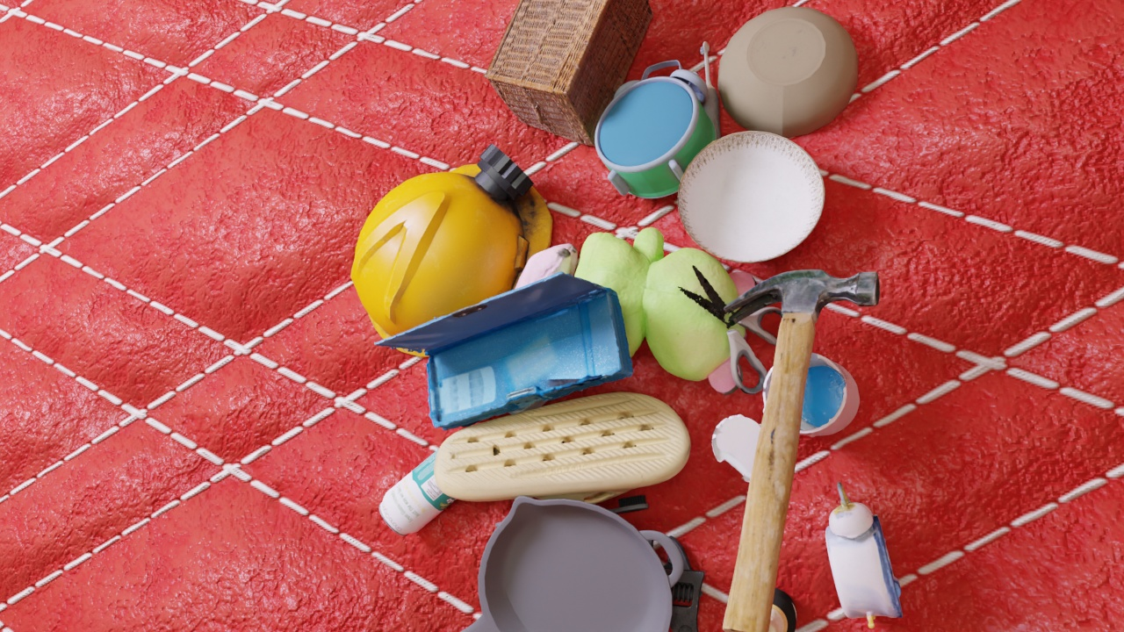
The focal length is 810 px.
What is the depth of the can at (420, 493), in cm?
87.6
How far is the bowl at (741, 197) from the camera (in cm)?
84.2
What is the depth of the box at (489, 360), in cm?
78.1
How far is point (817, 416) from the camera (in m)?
0.707
